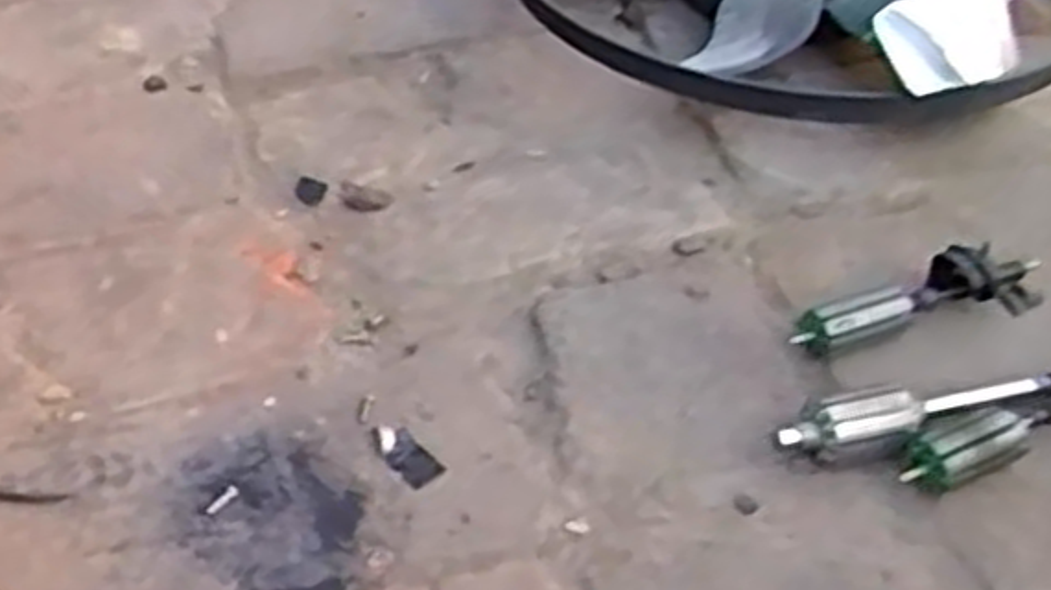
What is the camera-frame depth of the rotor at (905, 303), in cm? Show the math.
Edges: (795, 321), (1035, 269)
Actual size across the view: about 10.6 cm
Apparent size = sqrt((1035 - 795)^2 + (321 - 269)^2) = 246 px
Focal length: about 1280 px
Distance from the camera = focal length * actual size / apparent size = 1280 * 10.6 / 246 = 55.2 cm
